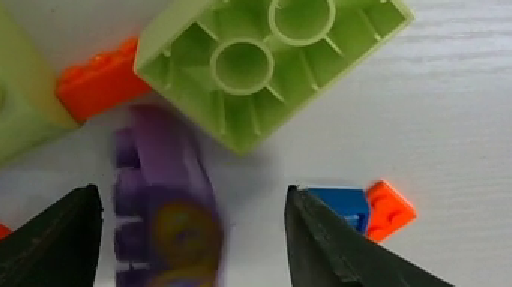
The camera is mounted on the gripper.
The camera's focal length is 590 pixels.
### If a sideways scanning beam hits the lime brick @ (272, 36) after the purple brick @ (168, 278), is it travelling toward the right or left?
right

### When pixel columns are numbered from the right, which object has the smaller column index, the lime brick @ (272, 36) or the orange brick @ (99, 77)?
the lime brick

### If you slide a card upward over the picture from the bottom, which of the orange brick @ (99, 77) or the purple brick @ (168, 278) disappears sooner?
the purple brick

